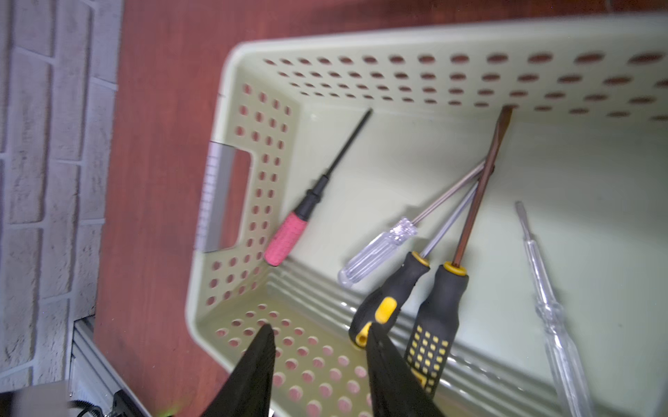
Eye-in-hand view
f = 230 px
Straight-line distance, gripper fingertips to the black-and-yellow handle at (379,309), in centimetres?
Answer:
8.9 cm.
How far sideways must you move the gripper to be aligned with the screwdriver at (288,233), in centimetres?
Answer:
3.5 cm to the left.
Report the distance the screwdriver at (288,233) lies ahead of the fingertips along the gripper's heading. Give it in centimetres.
Answer:
12.1 cm.
